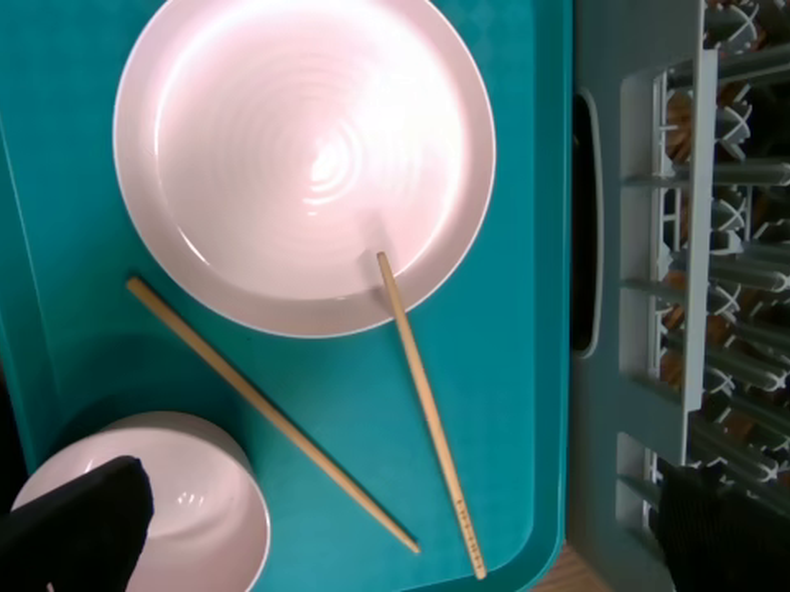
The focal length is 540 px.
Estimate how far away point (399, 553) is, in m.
0.345
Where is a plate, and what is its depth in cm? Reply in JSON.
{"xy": [306, 157], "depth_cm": 27.9}
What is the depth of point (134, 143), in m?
0.250
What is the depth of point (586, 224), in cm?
30.5
